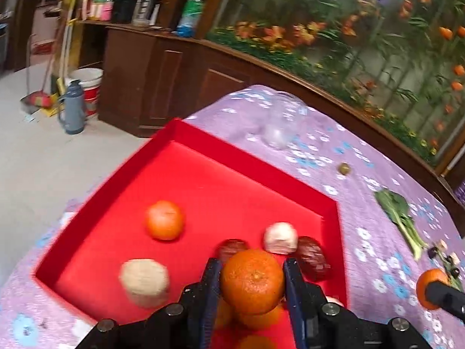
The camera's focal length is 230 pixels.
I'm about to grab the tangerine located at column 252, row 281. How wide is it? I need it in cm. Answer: Looks like 3.3 cm.
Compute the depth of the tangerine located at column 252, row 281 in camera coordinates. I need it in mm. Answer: I'd say 105 mm.
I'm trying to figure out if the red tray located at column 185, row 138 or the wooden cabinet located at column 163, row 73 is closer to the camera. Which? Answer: The red tray.
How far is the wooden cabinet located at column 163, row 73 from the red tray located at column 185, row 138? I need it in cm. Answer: My estimate is 125.7 cm.
